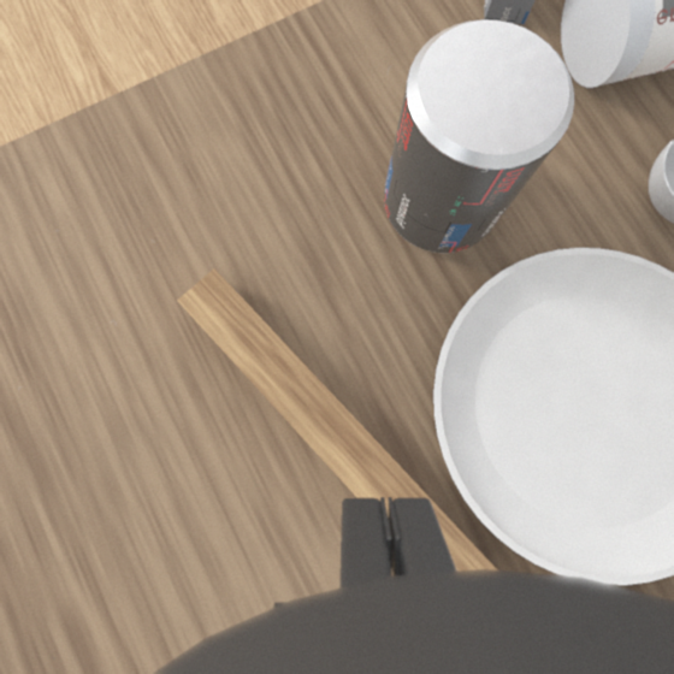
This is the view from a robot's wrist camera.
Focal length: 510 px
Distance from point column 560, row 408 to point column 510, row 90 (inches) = 7.0 inches
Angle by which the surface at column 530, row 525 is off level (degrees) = 21 deg
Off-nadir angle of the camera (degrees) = 11 deg
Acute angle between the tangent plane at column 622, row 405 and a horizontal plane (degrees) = 0 deg
